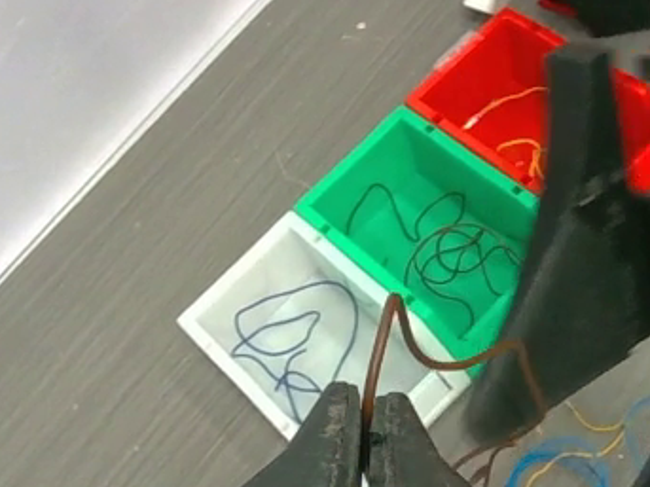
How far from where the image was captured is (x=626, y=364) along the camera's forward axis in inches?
22.96

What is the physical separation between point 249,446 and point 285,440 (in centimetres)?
3.0

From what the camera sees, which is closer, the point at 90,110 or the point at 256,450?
the point at 256,450

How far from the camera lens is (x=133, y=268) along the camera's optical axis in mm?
746

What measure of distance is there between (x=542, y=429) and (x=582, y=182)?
15.27 inches

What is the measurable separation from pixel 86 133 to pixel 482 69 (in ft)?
1.232

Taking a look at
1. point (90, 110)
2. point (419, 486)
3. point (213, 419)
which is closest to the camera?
point (419, 486)

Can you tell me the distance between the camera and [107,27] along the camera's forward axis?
2.487ft

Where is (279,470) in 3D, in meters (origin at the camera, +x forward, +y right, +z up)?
(0.100, -0.006, -0.028)

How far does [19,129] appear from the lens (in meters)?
0.740

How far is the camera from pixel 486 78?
0.691 m

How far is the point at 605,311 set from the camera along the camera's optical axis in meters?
0.248

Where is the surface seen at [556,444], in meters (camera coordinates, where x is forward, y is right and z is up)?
(0.571, 0.166, -0.144)

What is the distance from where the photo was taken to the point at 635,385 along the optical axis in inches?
22.62

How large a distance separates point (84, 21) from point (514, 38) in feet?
1.214

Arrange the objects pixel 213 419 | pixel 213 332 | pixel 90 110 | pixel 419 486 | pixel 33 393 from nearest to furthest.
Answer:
pixel 419 486 → pixel 213 332 → pixel 213 419 → pixel 33 393 → pixel 90 110

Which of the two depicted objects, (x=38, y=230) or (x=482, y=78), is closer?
(x=482, y=78)

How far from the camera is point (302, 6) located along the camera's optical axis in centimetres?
83.9

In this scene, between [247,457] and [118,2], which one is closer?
[247,457]

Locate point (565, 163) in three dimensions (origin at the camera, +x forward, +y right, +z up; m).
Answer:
(0.235, 0.070, 0.023)

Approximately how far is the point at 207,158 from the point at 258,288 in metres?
0.200

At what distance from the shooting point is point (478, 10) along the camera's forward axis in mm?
753

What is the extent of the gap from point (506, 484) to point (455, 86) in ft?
1.038
